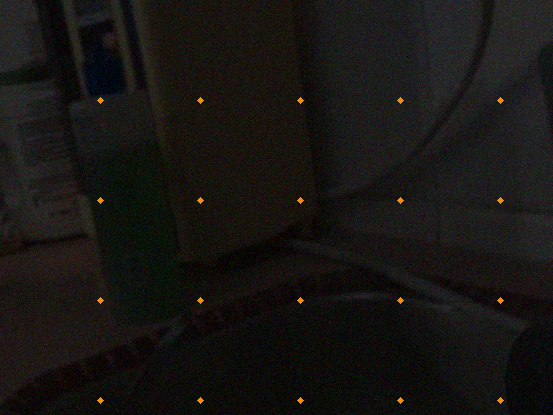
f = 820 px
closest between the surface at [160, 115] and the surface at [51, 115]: surface at [160, 115]
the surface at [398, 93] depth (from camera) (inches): 27.7
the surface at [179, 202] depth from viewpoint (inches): 26.2
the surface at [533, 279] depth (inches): 23.4
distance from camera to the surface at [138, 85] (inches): 26.4
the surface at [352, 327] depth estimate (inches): 25.4
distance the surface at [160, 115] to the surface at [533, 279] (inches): 12.1
